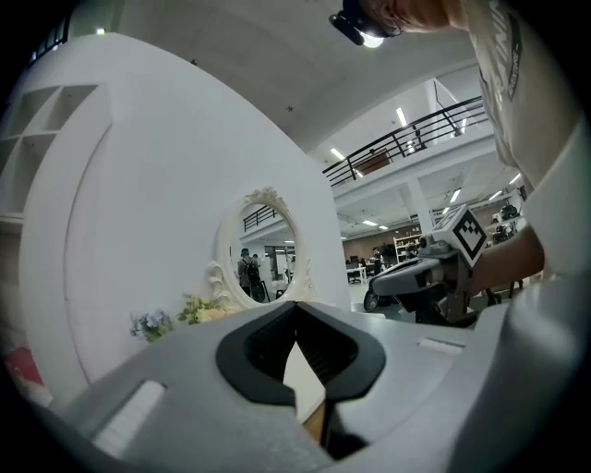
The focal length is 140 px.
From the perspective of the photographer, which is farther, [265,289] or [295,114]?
[295,114]

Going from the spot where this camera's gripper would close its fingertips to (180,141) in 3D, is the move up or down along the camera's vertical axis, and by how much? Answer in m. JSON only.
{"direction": "up", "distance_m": 0.566}

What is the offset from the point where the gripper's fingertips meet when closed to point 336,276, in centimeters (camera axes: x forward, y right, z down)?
(109.4, 35.5, 34.3)

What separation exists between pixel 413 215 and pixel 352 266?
3582mm

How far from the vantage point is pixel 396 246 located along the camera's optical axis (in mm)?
5567

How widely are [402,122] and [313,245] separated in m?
6.010

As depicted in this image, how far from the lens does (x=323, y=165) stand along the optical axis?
5.799m

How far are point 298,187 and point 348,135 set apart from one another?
4.837 metres

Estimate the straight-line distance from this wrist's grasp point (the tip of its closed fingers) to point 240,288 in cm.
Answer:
60.4

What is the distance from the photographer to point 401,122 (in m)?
3.516

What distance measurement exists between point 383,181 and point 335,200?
135.0 centimetres

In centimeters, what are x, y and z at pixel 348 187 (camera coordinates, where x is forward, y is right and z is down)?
(331.5, 131.9, -117.2)

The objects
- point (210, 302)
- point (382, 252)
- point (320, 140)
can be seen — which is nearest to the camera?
point (210, 302)

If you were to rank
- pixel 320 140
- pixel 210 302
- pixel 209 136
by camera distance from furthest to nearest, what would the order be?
pixel 320 140
pixel 209 136
pixel 210 302

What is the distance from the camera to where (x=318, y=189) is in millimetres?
1375

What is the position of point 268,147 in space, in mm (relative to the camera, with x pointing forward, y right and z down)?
(1024, -233, -705)

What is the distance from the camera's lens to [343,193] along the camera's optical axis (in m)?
3.423

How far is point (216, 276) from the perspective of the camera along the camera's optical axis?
55.3 centimetres

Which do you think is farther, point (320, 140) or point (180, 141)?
point (320, 140)

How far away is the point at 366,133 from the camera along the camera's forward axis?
4120 mm

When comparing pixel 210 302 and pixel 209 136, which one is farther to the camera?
pixel 209 136

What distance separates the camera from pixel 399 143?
2479 millimetres

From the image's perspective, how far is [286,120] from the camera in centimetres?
397.5

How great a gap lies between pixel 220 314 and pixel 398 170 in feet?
11.523

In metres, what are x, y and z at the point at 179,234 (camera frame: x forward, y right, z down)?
(0.513, -0.522, 0.005)

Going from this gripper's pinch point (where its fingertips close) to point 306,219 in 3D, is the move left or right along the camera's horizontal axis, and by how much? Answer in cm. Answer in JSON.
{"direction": "right", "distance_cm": 6.7}

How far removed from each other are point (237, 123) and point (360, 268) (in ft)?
19.958
